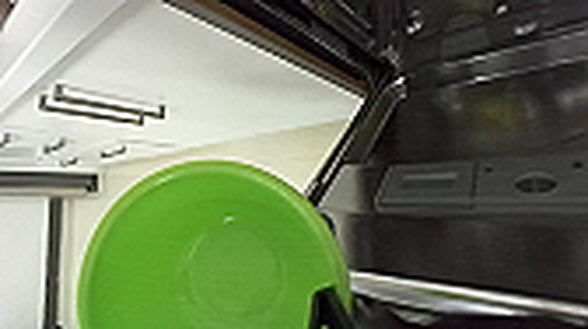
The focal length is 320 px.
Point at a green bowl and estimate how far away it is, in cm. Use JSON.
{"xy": [211, 253], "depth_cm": 18.7}
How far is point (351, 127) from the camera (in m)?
0.602
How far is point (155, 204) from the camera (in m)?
0.172
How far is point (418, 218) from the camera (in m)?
0.334
